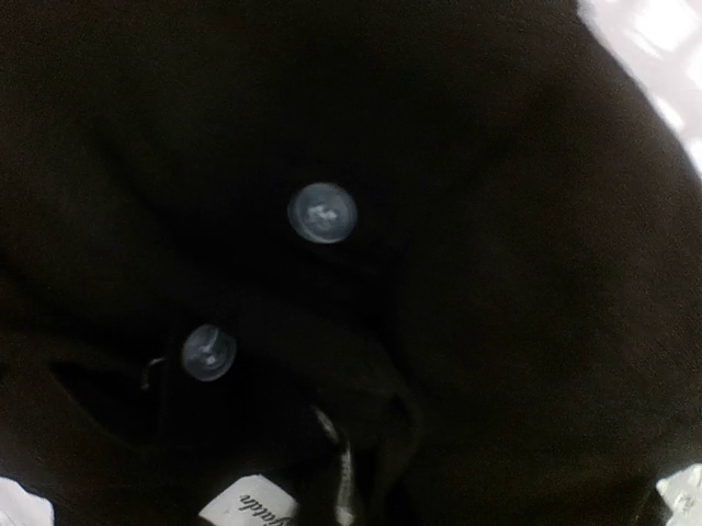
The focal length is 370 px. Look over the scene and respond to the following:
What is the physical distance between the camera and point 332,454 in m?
0.081
